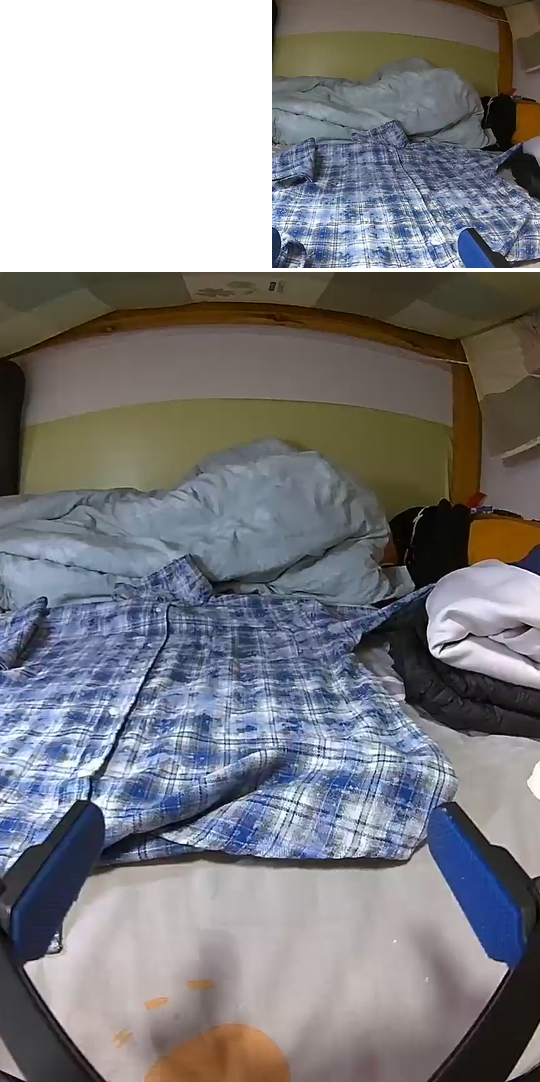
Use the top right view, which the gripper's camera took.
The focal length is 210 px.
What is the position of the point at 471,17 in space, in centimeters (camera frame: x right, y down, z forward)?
(49.1, -82.8, 128.7)

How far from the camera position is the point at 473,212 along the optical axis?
0.396m

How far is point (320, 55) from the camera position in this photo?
42.41 inches

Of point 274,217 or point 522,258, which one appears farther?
point 274,217

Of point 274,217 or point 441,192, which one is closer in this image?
point 274,217

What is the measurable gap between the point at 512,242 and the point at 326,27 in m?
1.264

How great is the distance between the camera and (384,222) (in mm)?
340

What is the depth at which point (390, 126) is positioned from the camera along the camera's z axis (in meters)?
0.805

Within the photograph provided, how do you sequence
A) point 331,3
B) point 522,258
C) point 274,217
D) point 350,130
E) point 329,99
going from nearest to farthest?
1. point 522,258
2. point 274,217
3. point 350,130
4. point 329,99
5. point 331,3

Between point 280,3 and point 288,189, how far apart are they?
3.855ft

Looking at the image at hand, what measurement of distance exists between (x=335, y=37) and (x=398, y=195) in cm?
101.5

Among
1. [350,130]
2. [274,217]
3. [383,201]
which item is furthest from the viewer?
[350,130]

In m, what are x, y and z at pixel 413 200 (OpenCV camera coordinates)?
(0.017, 0.134, 0.418)

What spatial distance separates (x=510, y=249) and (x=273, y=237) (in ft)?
1.032

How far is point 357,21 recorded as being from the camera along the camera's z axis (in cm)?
110.1

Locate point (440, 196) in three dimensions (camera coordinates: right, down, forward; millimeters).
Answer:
(79, 133, 450)

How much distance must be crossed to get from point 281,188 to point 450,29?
132.1 centimetres

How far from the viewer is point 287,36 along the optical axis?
100.2 centimetres

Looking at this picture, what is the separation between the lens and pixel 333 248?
0.251 m

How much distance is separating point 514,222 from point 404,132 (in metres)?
0.564

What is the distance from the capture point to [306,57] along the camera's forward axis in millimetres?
1058

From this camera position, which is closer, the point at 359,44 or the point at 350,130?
the point at 350,130

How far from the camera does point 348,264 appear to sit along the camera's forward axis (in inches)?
8.48
